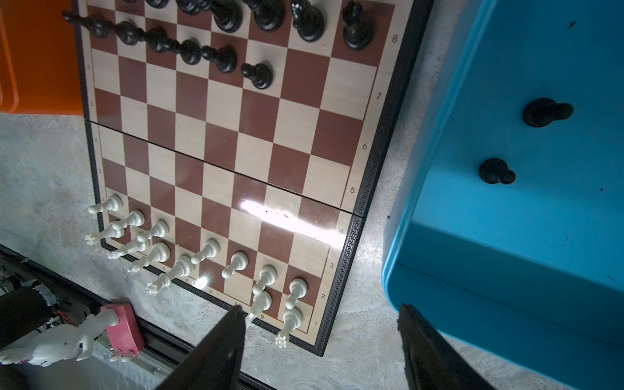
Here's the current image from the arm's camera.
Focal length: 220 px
How would the fingertips need to move, in m along the camera axes x right, y down, z forward, to reach the black pawn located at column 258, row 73? Give x, y, z.
Answer: (-0.041, -0.125, 0.054)
